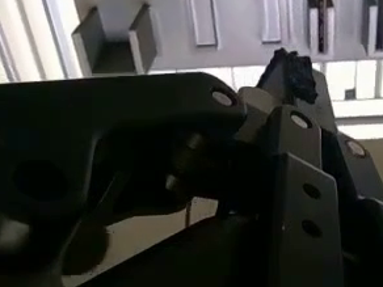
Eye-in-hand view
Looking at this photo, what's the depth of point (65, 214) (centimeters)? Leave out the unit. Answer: 7.1
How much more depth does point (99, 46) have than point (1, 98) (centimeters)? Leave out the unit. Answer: 25.7
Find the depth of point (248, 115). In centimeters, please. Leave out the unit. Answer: 11.8
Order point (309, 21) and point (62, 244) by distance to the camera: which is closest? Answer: point (62, 244)
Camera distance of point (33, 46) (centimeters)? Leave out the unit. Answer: 37.0
